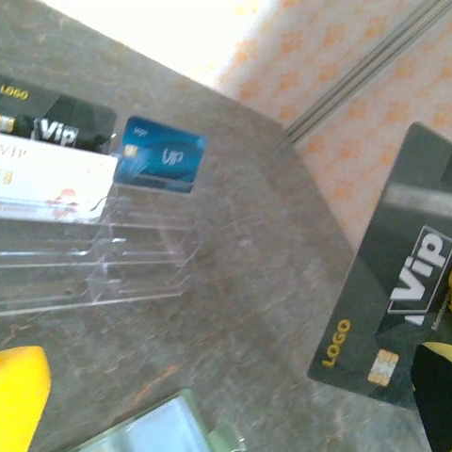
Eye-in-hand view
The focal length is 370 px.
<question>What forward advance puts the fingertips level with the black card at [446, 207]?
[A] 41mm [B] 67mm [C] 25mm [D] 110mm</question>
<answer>[A]</answer>
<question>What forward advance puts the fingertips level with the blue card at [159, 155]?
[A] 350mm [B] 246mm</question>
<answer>[B]</answer>
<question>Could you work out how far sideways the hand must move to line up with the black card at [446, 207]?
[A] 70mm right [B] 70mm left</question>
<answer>[A]</answer>
